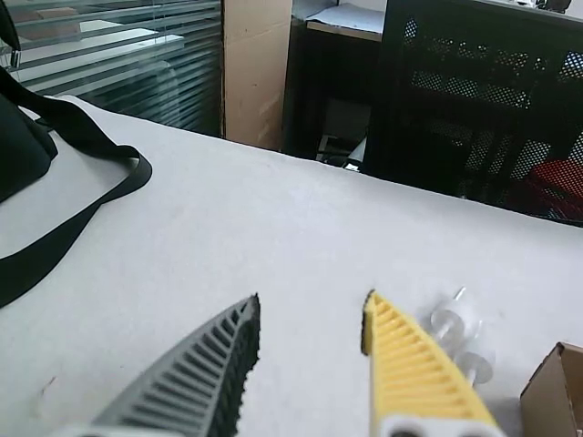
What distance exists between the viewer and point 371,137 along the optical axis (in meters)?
0.646

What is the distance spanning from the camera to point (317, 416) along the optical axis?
22.7 centimetres

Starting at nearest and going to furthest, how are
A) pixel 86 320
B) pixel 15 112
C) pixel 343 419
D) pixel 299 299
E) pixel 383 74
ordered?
pixel 343 419, pixel 86 320, pixel 299 299, pixel 15 112, pixel 383 74

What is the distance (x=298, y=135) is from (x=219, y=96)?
2.489 ft

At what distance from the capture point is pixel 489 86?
498 mm

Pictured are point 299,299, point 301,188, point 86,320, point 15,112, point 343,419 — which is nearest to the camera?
point 343,419

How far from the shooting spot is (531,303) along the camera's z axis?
325 mm

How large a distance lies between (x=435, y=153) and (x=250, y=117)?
676mm

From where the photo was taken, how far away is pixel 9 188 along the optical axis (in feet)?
1.145

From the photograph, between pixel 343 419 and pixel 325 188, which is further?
pixel 325 188

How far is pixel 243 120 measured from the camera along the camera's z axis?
3.669 ft

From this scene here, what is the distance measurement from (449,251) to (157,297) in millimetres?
250

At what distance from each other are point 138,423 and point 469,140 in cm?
57.5

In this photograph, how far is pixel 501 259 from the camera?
369mm

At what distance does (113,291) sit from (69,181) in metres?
0.162

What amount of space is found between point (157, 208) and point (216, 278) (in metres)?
0.106

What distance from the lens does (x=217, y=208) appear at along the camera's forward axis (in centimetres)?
38.3

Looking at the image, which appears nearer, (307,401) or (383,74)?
(307,401)

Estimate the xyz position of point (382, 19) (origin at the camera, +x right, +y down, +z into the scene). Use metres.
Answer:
(0.378, -0.843, 1.734)

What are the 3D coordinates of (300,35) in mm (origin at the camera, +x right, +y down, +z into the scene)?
(29, -659, 1474)

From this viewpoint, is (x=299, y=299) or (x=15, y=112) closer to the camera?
(x=299, y=299)

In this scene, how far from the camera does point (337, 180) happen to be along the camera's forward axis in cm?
45.6

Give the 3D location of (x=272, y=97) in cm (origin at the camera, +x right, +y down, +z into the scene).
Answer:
(-6.0, -38.0, 127.5)
